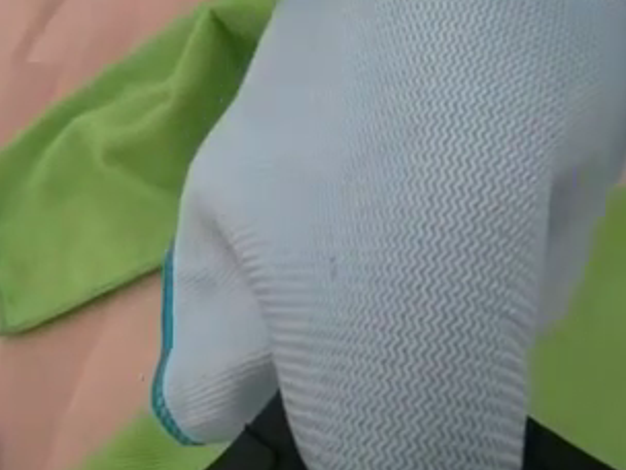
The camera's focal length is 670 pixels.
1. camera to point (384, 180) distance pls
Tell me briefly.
About 2.7 in.
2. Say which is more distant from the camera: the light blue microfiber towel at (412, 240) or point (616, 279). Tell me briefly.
The farther one is point (616, 279).
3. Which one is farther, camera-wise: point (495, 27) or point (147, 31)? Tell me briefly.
Point (147, 31) is the more distant one.
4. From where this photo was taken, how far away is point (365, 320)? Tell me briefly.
Somewhere near 2.5 in.
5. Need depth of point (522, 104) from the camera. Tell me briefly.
The camera is 2.7 in from point (522, 104).
